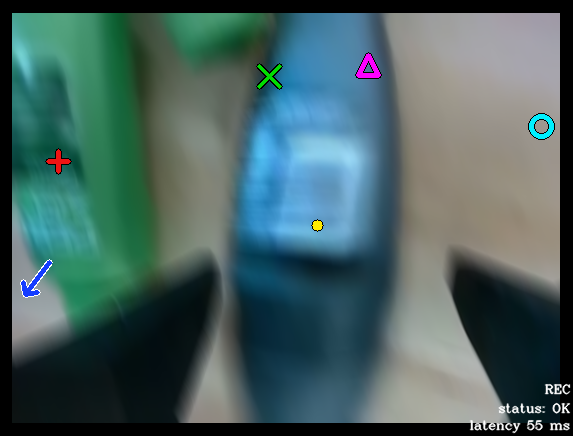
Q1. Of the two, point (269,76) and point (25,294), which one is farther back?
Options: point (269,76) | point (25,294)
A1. point (25,294)

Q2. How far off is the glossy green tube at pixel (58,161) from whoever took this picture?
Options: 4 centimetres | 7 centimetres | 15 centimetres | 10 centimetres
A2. 10 centimetres

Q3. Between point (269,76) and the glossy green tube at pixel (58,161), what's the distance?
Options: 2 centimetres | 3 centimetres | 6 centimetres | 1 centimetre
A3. 6 centimetres

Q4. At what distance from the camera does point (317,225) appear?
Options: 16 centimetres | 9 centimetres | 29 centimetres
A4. 9 centimetres

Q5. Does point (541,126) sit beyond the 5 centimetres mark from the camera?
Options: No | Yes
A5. Yes

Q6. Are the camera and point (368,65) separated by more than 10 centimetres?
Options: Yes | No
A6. No

